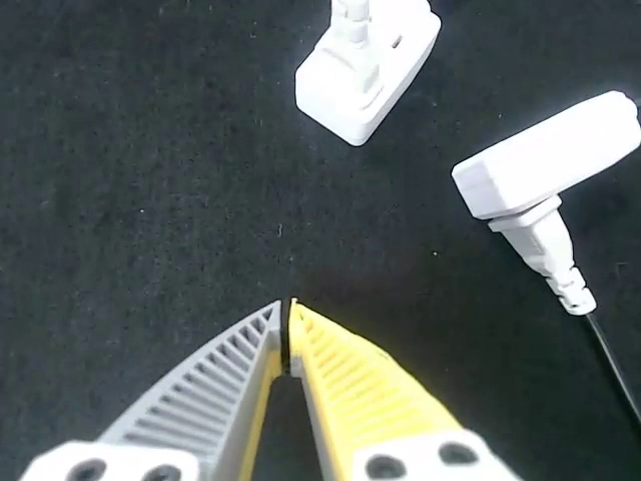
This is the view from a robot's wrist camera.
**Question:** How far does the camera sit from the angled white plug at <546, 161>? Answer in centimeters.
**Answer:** 11.9

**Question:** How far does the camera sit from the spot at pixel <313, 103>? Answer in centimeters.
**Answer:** 15.2

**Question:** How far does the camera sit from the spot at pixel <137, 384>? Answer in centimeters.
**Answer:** 14.0

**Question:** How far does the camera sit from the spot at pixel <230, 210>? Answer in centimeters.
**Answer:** 15.4

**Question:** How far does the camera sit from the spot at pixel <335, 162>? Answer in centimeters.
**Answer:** 15.9

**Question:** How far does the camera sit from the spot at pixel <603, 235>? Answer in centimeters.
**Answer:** 15.8

